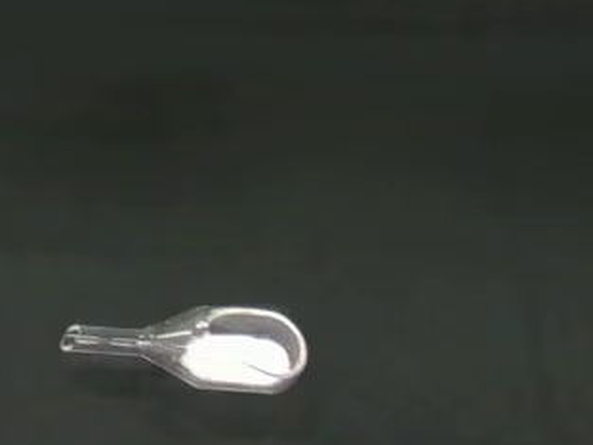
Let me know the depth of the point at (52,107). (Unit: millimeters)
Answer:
605 millimeters
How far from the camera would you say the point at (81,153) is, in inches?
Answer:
23.1 inches
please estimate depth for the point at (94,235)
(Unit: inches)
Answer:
21.8 inches
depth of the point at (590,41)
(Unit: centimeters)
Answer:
67.3 centimeters
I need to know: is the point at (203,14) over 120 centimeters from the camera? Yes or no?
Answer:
No
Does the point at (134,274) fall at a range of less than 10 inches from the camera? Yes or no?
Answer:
No
